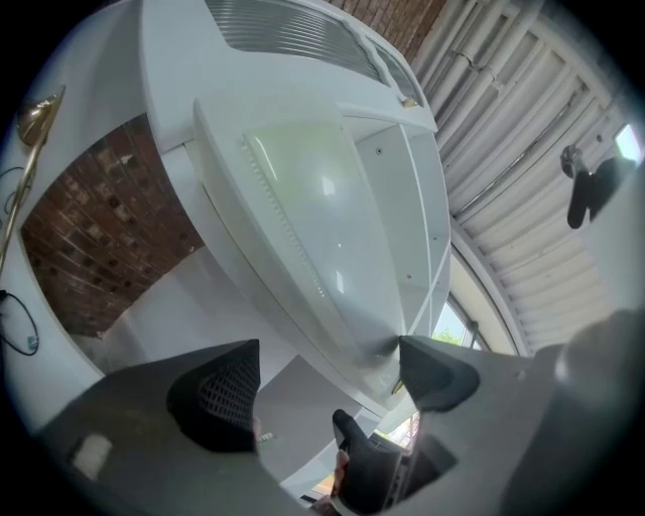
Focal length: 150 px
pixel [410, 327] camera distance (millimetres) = 291
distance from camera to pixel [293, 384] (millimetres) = 297
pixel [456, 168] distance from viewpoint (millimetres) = 941
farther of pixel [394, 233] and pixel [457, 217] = pixel [457, 217]
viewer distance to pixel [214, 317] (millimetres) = 536
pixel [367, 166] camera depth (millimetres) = 283
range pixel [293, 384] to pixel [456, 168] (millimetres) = 1730
